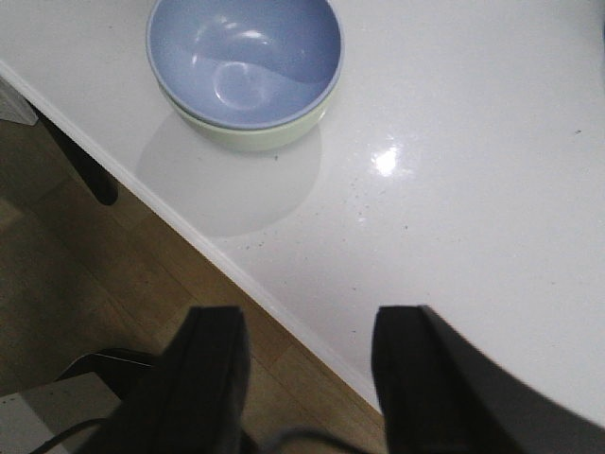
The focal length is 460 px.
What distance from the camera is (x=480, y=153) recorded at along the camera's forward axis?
370 millimetres

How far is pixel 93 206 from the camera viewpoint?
1.18m

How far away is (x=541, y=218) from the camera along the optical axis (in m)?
0.34

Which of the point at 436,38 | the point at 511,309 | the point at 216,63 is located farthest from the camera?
the point at 436,38

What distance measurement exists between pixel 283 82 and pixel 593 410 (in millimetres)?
311

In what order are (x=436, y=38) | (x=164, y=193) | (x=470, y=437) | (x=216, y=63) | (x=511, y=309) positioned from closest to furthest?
(x=470, y=437), (x=511, y=309), (x=164, y=193), (x=216, y=63), (x=436, y=38)

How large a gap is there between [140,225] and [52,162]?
0.32m

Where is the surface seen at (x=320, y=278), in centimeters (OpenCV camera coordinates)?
(1.5, 4.4, 32.5)

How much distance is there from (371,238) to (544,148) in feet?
0.53

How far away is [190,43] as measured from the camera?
1.174ft

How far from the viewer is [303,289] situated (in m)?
0.32

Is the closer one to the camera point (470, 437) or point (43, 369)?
point (470, 437)

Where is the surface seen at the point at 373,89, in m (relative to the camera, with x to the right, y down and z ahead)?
(0.064, -0.108, 0.398)

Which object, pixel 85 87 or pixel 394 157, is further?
pixel 85 87

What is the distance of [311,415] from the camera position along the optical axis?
0.98 meters

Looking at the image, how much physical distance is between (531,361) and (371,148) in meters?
0.19

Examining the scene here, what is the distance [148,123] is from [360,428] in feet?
2.70

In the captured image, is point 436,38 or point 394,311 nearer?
point 394,311

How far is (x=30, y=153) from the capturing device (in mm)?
1253

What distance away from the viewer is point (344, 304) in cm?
31.6

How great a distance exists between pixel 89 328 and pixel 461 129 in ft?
3.13

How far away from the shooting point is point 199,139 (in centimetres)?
37.5

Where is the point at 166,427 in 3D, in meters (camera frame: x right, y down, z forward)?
(-0.021, 0.033, 0.074)
